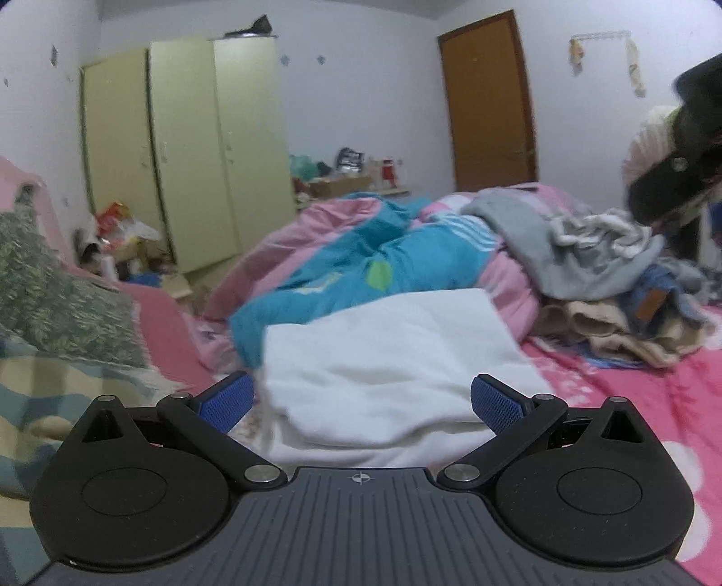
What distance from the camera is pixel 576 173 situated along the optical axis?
1.66m

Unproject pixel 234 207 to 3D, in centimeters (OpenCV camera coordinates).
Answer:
(-60.5, -44.1, 149.3)

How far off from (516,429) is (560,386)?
1.577 feet

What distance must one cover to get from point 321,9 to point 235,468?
2.58 meters

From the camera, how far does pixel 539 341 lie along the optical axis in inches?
22.44

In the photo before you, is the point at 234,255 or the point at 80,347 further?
the point at 234,255

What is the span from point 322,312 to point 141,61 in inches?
62.20

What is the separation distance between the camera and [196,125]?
126.4 centimetres

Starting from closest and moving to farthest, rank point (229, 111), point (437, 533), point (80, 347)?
point (437, 533), point (80, 347), point (229, 111)

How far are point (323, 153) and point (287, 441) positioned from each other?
206.8cm

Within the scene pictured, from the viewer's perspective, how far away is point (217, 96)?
1273mm

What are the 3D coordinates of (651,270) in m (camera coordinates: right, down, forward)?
(0.520, -0.054, 0.444)

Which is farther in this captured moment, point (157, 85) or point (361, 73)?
point (361, 73)

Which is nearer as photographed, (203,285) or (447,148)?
(203,285)

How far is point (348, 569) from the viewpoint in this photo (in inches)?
1.53

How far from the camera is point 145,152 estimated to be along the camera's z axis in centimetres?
118.6

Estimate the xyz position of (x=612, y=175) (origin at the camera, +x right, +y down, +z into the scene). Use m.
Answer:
(1.425, -0.715, 1.450)

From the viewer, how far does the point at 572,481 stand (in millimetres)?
52

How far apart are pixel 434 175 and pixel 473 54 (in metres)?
1.04

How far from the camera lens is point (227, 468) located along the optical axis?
6.2 cm

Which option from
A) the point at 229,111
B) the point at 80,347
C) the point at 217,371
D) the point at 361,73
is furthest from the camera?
the point at 361,73

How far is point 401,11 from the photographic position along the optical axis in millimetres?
1905

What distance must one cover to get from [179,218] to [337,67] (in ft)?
4.74
